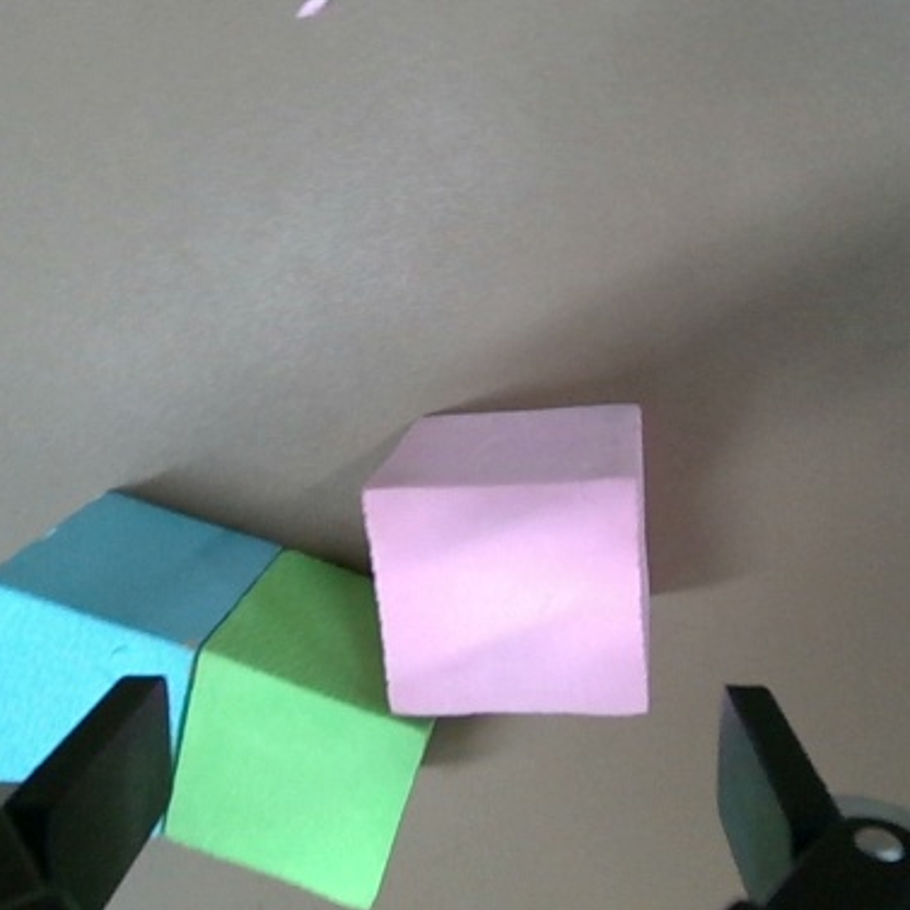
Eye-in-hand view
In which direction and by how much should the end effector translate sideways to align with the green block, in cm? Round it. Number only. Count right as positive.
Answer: -4
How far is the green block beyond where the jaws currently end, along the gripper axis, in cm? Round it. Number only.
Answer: 7
